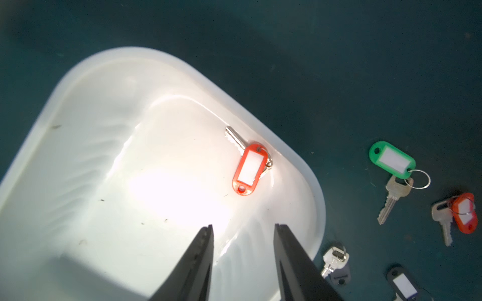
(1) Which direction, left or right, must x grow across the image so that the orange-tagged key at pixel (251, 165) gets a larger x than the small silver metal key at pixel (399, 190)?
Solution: left
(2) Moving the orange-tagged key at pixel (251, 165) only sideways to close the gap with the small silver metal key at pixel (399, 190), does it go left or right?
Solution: right
